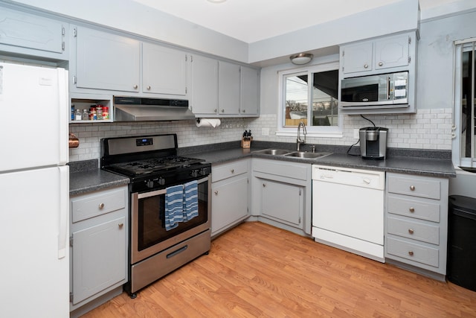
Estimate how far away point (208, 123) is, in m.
3.295
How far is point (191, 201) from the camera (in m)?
2.479
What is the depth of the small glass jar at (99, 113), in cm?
230.5
